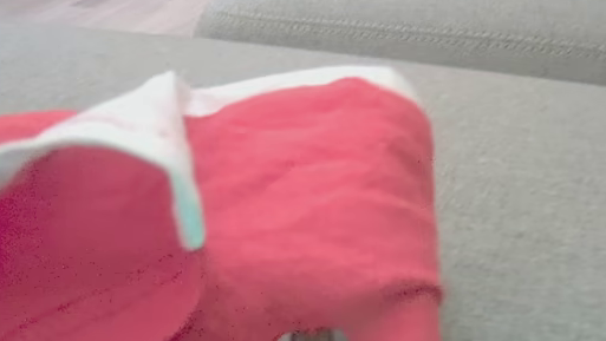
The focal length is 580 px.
<question>Okay, pixel (567, 30) versus pixel (349, 297): which one's closer to the camera?</question>
<answer>Pixel (349, 297).</answer>
<question>Estimate the camera's range to pixel (500, 274). Answer in millimetres. No need to be exact.</question>
<answer>About 167 mm.</answer>
<question>Estimate depth: pixel (25, 249). Answer in millimetres. No need to be exact.</question>
<answer>About 103 mm.</answer>
